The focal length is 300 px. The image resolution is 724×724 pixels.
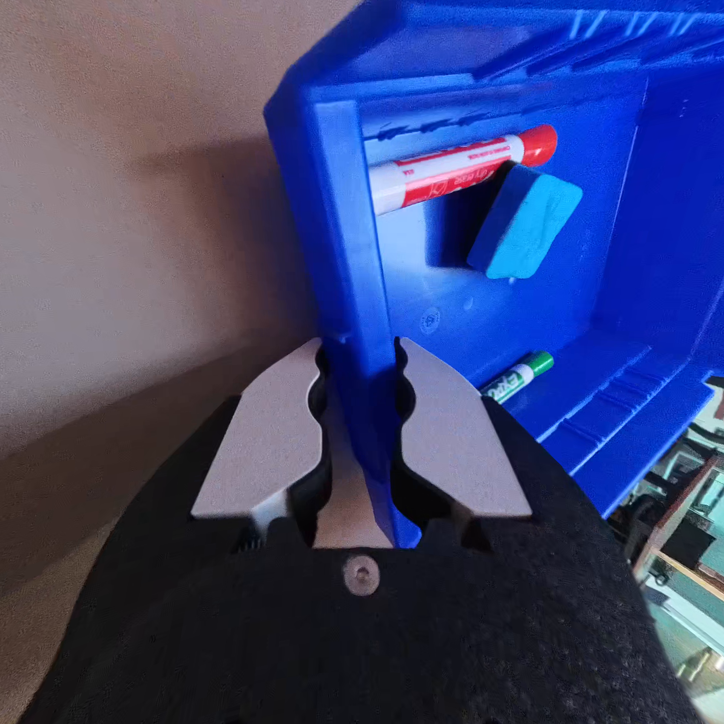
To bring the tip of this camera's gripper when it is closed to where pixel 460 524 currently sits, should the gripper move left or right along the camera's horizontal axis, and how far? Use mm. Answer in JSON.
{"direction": "right", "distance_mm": 21}

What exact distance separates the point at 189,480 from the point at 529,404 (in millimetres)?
238

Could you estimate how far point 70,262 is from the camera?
0.314ft

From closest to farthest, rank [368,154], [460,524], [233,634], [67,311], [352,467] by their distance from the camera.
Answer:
[233,634] < [460,524] < [67,311] < [368,154] < [352,467]

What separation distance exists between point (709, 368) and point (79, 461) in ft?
1.34

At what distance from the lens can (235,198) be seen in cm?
11.2

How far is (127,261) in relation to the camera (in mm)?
103

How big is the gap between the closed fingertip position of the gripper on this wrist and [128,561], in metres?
0.11

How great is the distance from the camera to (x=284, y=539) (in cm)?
5.7

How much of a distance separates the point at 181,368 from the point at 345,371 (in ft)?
0.22

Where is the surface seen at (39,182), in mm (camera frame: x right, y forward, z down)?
(-92, 86, -51)

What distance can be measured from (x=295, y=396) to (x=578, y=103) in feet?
0.77

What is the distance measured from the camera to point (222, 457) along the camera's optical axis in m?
0.07

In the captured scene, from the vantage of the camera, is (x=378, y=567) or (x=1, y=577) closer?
(x=378, y=567)

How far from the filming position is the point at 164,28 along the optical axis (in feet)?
0.29

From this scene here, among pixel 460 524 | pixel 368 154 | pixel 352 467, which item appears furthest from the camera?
pixel 352 467

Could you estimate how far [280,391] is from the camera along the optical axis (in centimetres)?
9.6

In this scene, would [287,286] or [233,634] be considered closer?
[233,634]

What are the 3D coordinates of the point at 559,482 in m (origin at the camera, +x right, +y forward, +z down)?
(0.044, 0.068, 0.027)

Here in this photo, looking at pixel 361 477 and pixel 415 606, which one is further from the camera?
pixel 361 477

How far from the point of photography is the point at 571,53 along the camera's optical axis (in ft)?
0.29

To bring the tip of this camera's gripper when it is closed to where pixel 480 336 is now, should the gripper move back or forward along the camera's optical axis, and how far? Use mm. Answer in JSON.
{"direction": "forward", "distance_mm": 73}

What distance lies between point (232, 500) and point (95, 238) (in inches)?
3.74

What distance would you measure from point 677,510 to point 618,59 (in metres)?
3.10

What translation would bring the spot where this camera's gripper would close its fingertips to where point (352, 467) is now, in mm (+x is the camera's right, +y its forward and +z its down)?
(-6, 57, 78)

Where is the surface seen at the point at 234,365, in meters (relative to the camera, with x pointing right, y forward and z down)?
(-0.057, 0.135, 0.001)

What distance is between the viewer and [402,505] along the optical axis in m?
0.08
